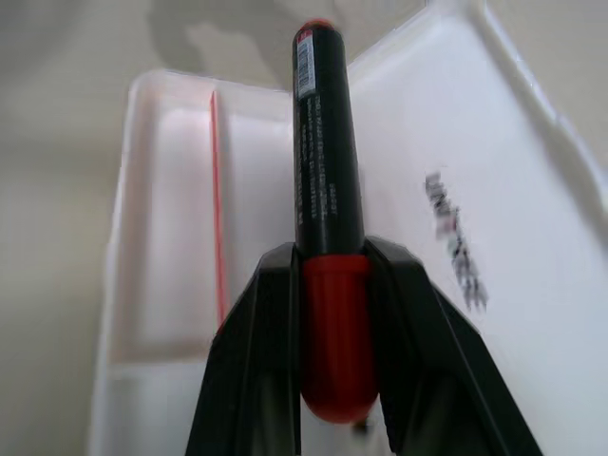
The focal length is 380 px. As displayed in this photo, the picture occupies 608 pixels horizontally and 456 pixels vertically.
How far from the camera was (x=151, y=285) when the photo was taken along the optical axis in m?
0.157

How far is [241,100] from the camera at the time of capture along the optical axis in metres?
0.213

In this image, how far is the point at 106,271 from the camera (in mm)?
155

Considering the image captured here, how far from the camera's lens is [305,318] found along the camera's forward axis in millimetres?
79

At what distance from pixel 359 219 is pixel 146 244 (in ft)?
0.362

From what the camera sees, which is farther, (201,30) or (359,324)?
(201,30)

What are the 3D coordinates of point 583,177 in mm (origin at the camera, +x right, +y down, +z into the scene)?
(98, -17, 128)

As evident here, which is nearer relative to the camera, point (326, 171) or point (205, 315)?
point (326, 171)

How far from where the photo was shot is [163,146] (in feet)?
0.641

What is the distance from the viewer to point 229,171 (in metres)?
0.200

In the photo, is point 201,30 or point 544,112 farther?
point 201,30

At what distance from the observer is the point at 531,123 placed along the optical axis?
14.5 cm

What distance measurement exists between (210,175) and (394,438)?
15.6 centimetres

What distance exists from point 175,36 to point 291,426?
257mm

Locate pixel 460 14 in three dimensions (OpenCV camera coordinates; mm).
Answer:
(76, -100, 176)

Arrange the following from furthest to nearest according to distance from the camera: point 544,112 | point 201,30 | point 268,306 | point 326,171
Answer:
point 201,30, point 544,112, point 326,171, point 268,306

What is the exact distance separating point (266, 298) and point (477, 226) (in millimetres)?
112

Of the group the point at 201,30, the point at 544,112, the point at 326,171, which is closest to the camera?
the point at 326,171

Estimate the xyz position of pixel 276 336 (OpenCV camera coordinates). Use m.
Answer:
(-0.004, 0.018, 0.063)

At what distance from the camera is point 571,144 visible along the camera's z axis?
0.133 m

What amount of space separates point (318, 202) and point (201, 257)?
9.4 cm

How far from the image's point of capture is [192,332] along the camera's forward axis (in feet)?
0.499

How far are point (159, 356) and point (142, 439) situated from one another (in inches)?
1.11
